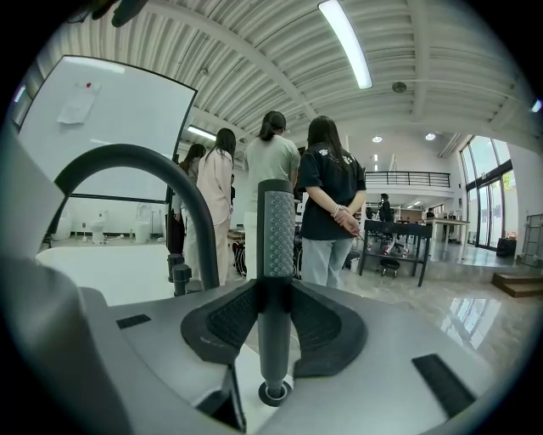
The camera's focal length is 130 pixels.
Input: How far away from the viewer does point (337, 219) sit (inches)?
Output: It's 23.4 inches away.
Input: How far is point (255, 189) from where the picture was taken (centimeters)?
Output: Looks like 77.9 centimeters.
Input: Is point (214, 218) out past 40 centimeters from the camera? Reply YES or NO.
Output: YES.
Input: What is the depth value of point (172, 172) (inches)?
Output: 4.3 inches.
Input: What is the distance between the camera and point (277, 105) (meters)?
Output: About 1.898 meters.
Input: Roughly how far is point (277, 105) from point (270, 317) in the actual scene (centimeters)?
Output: Roughly 284.0 centimeters in a straight line.
